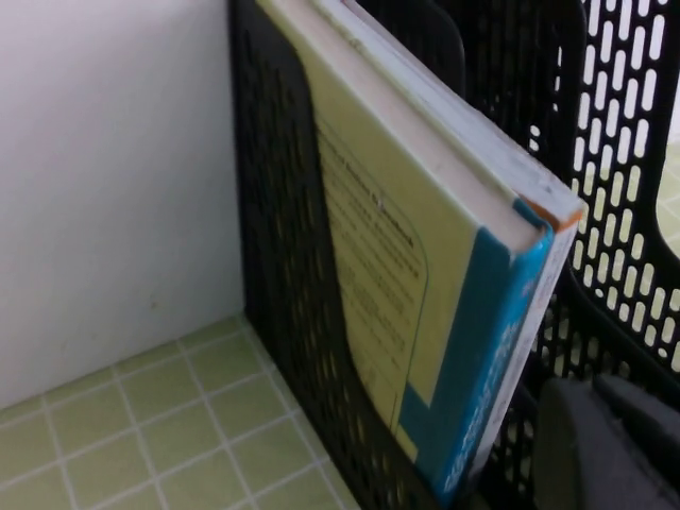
- I'd like the distance from the camera to the point at (74, 441). Round it. Reply in plain English.
- The picture puts the point at (74, 441) at a depth of 45cm.
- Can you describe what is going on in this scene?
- Two books stand side by side in a black plastic holder with slotted walls. The nearer one has a pale yellow cover with a blue spine. The holder sits on a green surface with a grid of light lines, next to a plain whitish panel.
- how far away is the blue-spined book seen at (404, 267) from the camera in this shot
Round it. Reply in plain English.
- The range from the camera to the blue-spined book seen at (404, 267) is 26cm.
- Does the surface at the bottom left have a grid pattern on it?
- Yes, light grid lines
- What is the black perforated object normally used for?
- Holding books or papers upright
